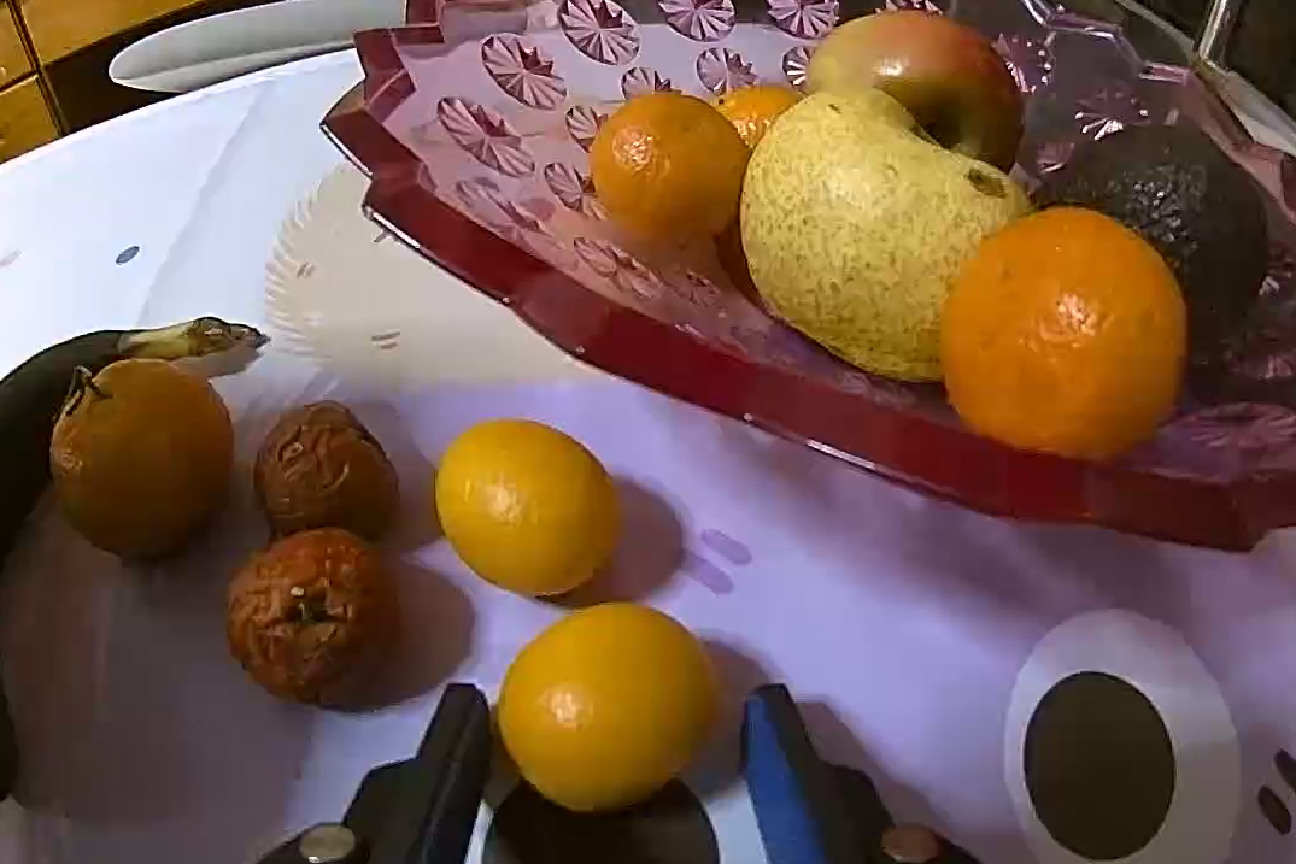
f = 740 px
**If a visual-servo error is the orange seen at (1065,324)'s pixel position minus the yellow fruit seen at (609,700)'s, does the x part of that error point left or right?**
right

**Suppose the orange seen at (1065,324) gets towed away from the yellow fruit seen at (609,700). Which side of the orange seen at (1065,324) is at the back, left or right?**
left

